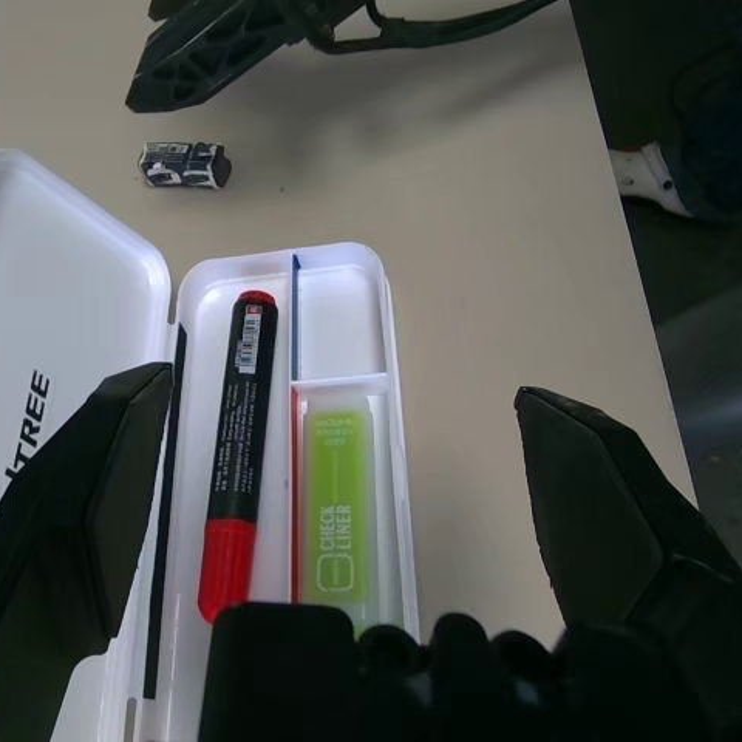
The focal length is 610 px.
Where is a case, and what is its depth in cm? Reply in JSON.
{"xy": [44, 289], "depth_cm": 20.1}
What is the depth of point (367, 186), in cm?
27.6
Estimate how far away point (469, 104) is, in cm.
28.6
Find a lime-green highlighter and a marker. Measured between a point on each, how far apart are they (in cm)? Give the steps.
Lime-green highlighter: pixel (339, 555), depth ≈ 19.0 cm
Marker: pixel (235, 479), depth ≈ 20.6 cm
Offset in the image plane ≈ 4.0 cm
Depth offset = 20.6 - 19.0 = 1.6 cm
Distance = √(offset in the image plane² + depth offset²) = √(4.0² + 1.6²) = 4.3 cm
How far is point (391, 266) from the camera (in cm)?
25.5
